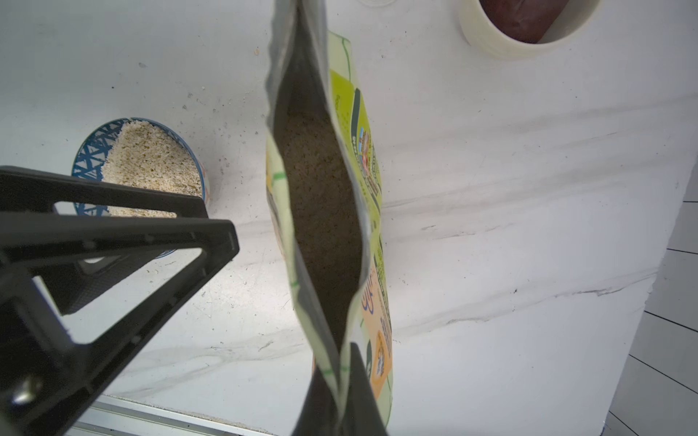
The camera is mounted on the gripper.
Depth reading at pixel x=600, y=235, in centimeters? Tell me briefly.
=> Approximately 27.7 centimetres.
Any idea how far pixel x=420, y=201 is from pixel x=600, y=235, in centimeters? Tell me briefly.
=> 21.0 centimetres
how much further back is pixel x=420, y=201 compared to pixel x=177, y=212
In centimeters, please. Tell me briefly.
=> Approximately 13.6 centimetres.
What depth would a depth sensor at the camera report for pixel x=252, y=312, in centimeters? Answer in a sentence.
=> I'd estimate 28.1 centimetres.
